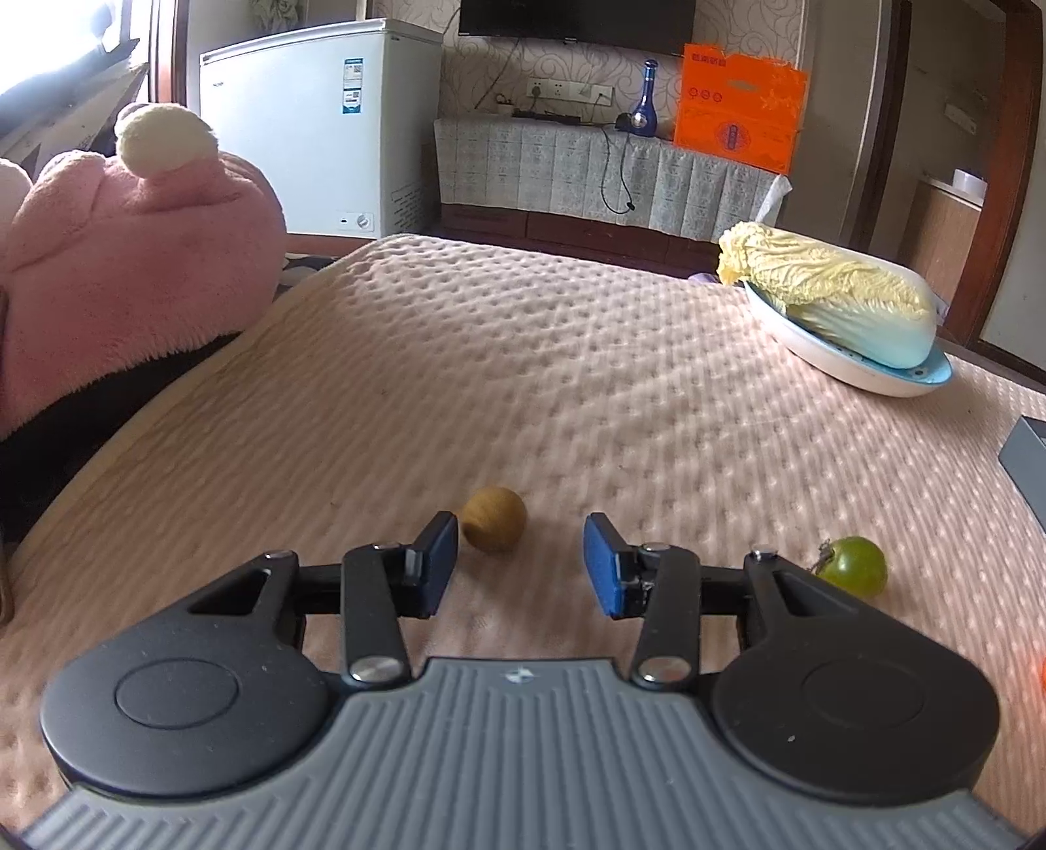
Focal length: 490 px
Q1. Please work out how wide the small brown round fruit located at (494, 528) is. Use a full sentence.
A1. The real width of the small brown round fruit located at (494, 528) is roughly 2.4cm.

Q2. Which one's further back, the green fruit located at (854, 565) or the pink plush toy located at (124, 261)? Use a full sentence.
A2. Of the green fruit located at (854, 565) and the pink plush toy located at (124, 261), the one farther from the camera is the pink plush toy.

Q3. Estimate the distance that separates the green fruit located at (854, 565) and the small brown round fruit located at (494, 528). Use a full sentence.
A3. Going straight from the green fruit located at (854, 565) to the small brown round fruit located at (494, 528) covers 14.0cm.

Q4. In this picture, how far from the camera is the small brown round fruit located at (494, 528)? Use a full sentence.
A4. The distance from the camera to the small brown round fruit located at (494, 528) comes out to 16.7cm.

